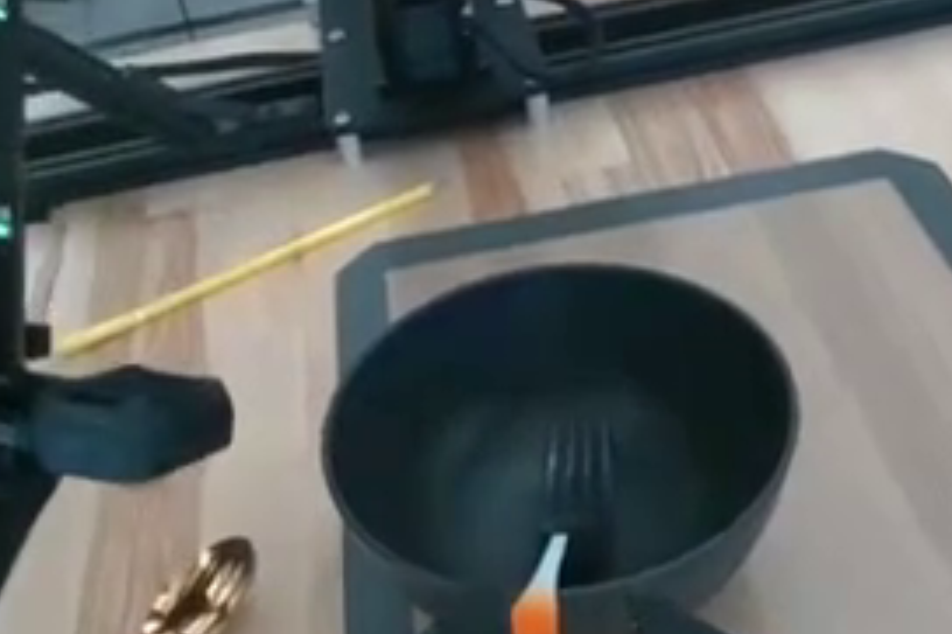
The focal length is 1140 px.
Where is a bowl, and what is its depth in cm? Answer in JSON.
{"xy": [607, 348], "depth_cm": 41.5}
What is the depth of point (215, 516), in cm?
44.7
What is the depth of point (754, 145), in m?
0.574
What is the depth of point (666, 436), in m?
0.411
